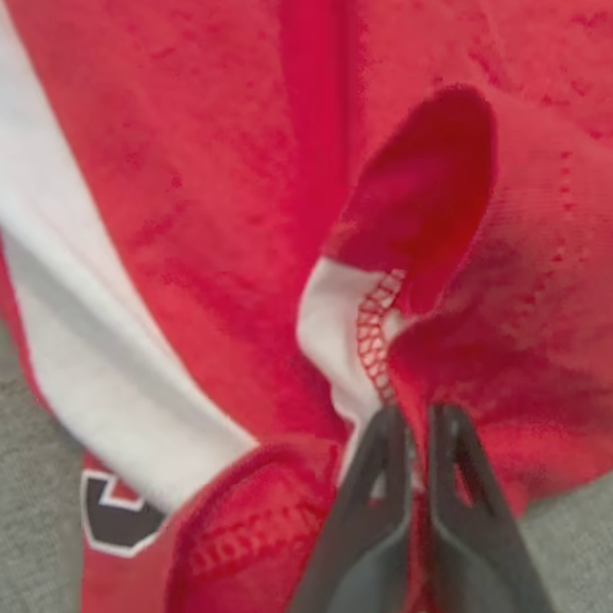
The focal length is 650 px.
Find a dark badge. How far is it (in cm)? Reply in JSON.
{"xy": [119, 515], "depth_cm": 10.1}
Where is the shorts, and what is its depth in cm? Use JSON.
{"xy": [188, 130], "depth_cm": 11.3}
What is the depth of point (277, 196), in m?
0.118
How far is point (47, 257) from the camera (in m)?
0.100
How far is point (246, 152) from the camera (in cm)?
11.7
